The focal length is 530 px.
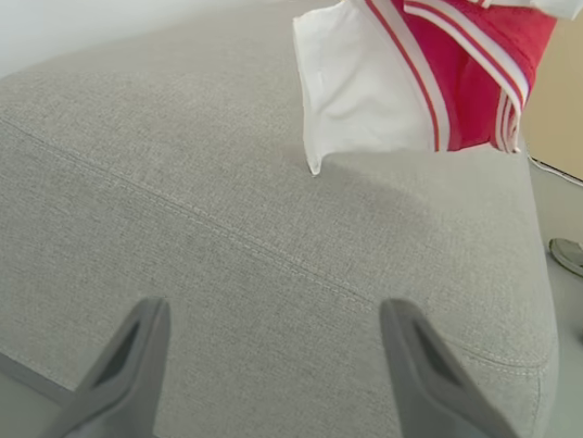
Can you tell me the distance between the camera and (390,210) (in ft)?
1.386

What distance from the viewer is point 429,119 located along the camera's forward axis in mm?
360

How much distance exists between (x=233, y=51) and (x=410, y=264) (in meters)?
0.327

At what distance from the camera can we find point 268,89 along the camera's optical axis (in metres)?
0.519

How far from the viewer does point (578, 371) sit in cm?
92.3

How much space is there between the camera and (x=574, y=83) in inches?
61.60

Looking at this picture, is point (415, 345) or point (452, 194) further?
point (452, 194)

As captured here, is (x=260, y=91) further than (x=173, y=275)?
Yes

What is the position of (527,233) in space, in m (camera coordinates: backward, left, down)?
(-0.496, -0.220, 0.013)

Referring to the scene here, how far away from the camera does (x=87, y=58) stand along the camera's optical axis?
1.603 feet

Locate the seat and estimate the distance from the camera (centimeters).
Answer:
[243,166], 40.8 centimeters

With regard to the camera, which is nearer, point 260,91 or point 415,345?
point 415,345

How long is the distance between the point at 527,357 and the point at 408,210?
0.460 ft

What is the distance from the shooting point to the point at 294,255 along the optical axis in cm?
37.3

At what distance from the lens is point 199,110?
0.447 meters

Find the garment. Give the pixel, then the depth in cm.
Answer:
(448, 27), 31.7 cm

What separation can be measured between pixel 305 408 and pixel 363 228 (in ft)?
0.456

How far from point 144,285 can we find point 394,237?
0.619 feet

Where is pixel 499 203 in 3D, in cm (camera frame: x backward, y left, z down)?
(-50.8, -19.9, -1.5)
